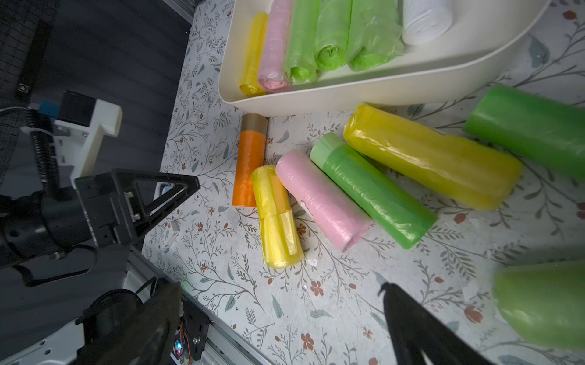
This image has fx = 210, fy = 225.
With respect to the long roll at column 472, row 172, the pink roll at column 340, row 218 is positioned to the left in the frame.
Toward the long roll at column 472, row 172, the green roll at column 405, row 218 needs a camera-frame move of 4.2 cm to the right, 3.9 cm up and 2.3 cm back.
